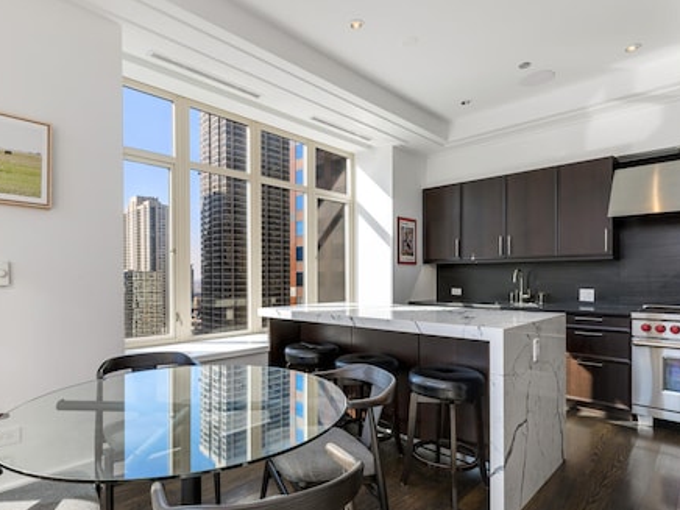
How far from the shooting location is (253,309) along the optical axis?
13.8 ft

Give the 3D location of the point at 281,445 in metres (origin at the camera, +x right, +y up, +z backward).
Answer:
(-0.18, -0.59, -1.26)

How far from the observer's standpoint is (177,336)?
3.55 m

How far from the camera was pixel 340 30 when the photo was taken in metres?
3.17

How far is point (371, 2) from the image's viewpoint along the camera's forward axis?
2.85 meters

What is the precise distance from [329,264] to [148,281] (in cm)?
220

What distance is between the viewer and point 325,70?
350cm

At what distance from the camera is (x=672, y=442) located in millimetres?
3121

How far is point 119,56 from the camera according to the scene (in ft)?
8.76

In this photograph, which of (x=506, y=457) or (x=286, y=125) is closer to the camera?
(x=506, y=457)

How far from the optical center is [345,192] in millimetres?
5296

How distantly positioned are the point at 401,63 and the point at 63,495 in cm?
361

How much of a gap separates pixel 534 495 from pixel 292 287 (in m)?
3.00

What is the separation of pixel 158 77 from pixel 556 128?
3794mm

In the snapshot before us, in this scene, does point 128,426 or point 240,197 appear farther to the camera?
point 240,197

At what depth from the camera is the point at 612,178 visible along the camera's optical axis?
4016 millimetres

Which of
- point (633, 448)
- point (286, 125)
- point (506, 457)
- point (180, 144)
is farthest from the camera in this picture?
point (286, 125)

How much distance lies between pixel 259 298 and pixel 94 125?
2193mm

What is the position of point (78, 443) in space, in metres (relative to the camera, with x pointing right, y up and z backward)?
(-0.83, -0.60, -1.27)

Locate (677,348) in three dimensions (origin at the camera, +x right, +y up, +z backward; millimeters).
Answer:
(2581, -729, -3293)

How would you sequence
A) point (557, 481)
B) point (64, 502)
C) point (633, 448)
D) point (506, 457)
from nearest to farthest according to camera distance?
point (64, 502) → point (506, 457) → point (557, 481) → point (633, 448)

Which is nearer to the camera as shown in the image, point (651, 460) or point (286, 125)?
point (651, 460)

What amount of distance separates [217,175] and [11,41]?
1848mm
